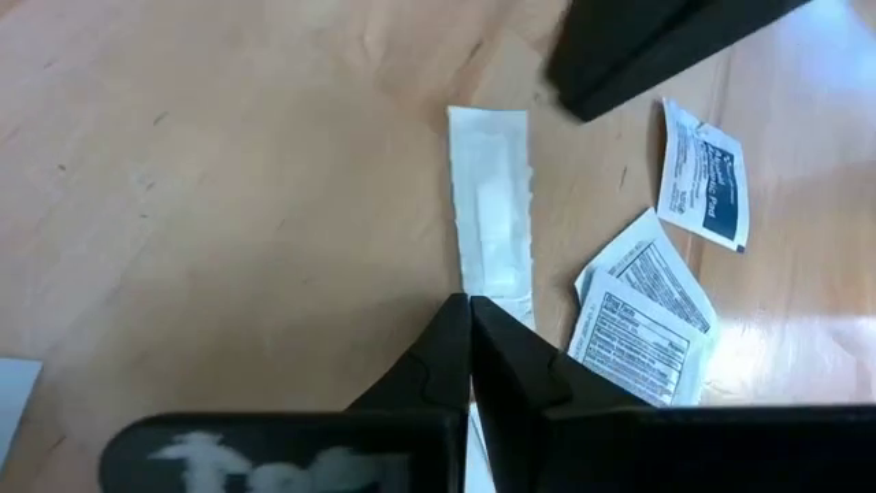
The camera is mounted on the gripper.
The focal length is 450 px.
How close are the fingertips to the narrow white packet at (489, 206), distance-wise?
A: 7 centimetres
B: 3 centimetres
B
